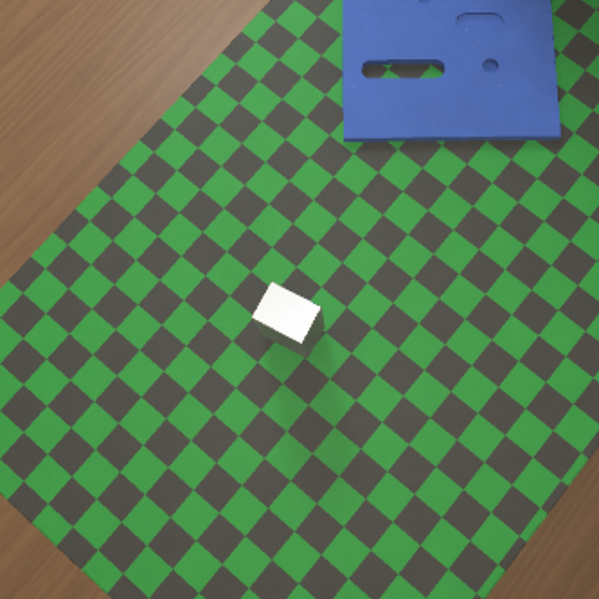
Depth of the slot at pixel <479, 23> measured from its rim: 0.3 cm
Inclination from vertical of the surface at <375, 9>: 90°
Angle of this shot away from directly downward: 12°
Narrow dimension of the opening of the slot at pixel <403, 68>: 2.1 cm
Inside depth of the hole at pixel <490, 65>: 0.7 cm
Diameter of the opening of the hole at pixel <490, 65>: 1.7 cm
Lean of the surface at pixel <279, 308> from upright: 90°
